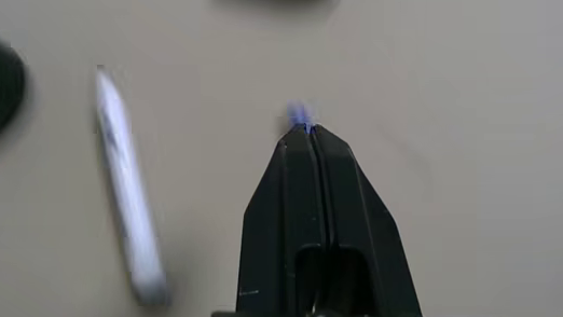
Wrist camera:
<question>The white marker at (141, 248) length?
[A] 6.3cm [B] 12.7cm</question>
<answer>[B]</answer>
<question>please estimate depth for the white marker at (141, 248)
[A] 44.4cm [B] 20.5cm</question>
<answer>[B]</answer>
